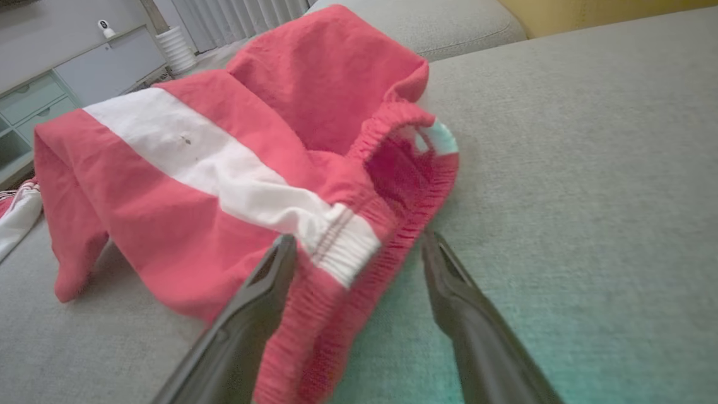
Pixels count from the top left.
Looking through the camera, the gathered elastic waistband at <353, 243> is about 10.7cm away.
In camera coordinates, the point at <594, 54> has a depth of 24.3cm.
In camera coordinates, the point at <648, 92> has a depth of 18.6cm.
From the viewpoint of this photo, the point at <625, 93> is 19.0cm away.
